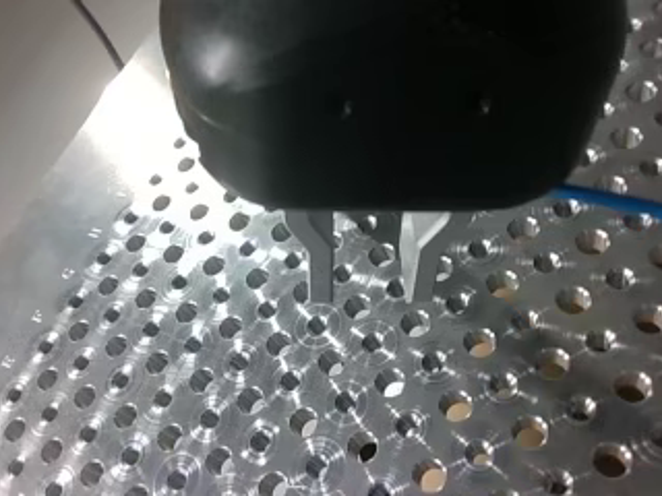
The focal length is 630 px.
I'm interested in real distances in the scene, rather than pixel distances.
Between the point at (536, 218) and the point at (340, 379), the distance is 7.8 centimeters.
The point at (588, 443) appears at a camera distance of 15.8 centimeters.
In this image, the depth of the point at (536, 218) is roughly 19.6 centimeters.
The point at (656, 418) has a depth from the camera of 15.6 centimeters.
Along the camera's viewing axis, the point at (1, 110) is 165.8 centimeters out.
